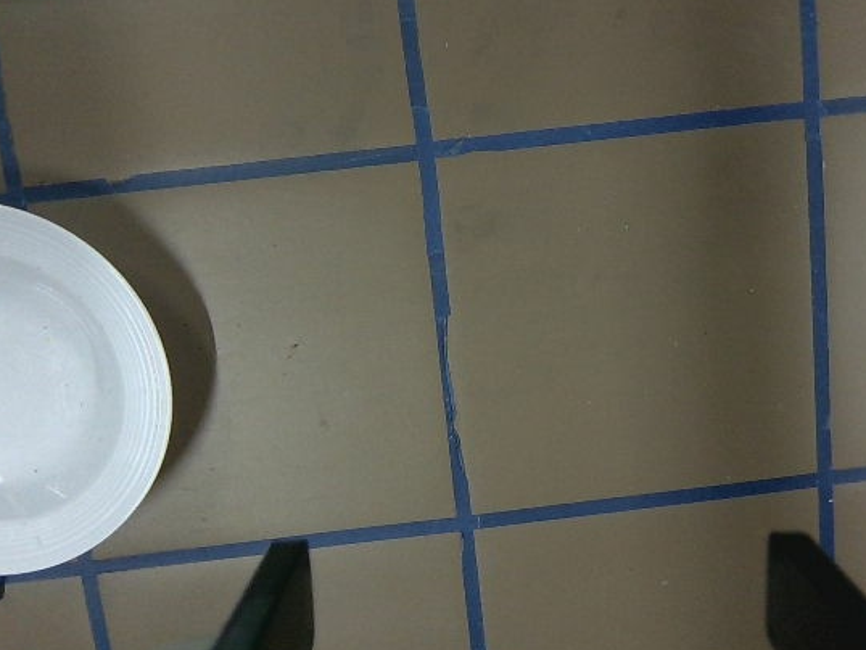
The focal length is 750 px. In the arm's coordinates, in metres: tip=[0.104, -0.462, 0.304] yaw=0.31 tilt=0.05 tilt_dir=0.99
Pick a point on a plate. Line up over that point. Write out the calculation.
Plate: at (65, 375)
Spot straight below the gripper: (479, 336)
Offset right in the picture ≈ -0.255 m
Offset up in the picture ≈ -0.017 m
Picture right, in the arm's axes = (cos(yaw), sin(yaw)) = (cos(0.31), sin(0.31)) = (0.952, 0.305)
Picture up, in the arm's axes = (-sin(yaw), cos(yaw)) = (-0.305, 0.952)
Move = offset right × picture right + offset up × picture up = -0.255 × (0.952, 0.305) + (-0.017) × (-0.305, 0.952) = (-0.238, -0.094) m
Target = tip + move = (0.104, -0.462) + (-0.238, -0.094) = (-0.134, -0.556) m
Distance to move = √((-0.238)² + (-0.094)²) = 0.256 m
Lined up to begin with (within 0.02 m)? 0.256 ≥ 0.02, so no
